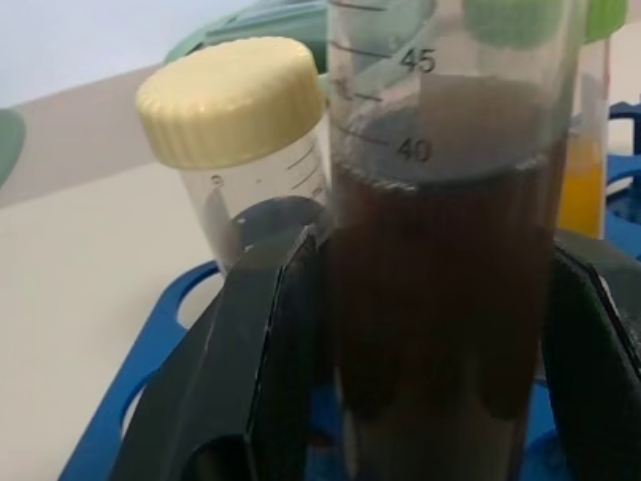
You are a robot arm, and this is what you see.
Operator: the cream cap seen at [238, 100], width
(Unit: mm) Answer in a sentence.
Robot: The physical width of the cream cap seen at [238, 100] comes out to 33 millimetres.
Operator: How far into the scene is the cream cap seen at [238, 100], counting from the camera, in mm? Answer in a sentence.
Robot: Measured from the camera, the cream cap seen at [238, 100] is 111 millimetres away.
